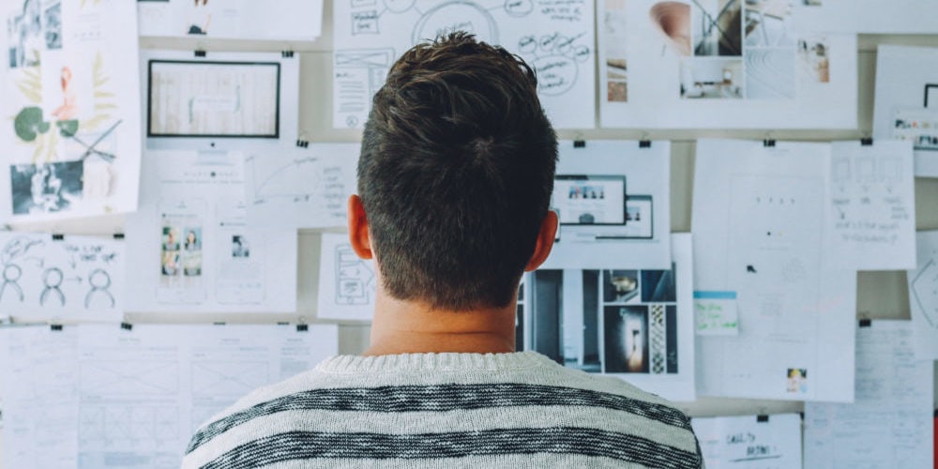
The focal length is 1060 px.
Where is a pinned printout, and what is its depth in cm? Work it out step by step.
Location: (771, 273)
Edge pixels: (750, 142), (792, 399)
Size in pixels = √((792 - 750)² + (399 - 142)²) = 260 px
Real size ≈ 42.3 cm
Distance = focal length × real size / size in pixels = 1060 × 42.3 / 260 = 172.5 cm
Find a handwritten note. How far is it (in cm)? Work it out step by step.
Location: (872, 205)
Edge pixels: (870, 144), (875, 269)
Size in pixels = √((875 - 870)² + (269 - 144)²) = 125 px
Real size ≈ 20.3 cm
Distance = focal length × real size / size in pixels = 1060 × 20.3 / 125 = 172.1 cm
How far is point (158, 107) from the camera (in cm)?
168.8
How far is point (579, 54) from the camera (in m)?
1.705
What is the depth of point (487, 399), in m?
1.047
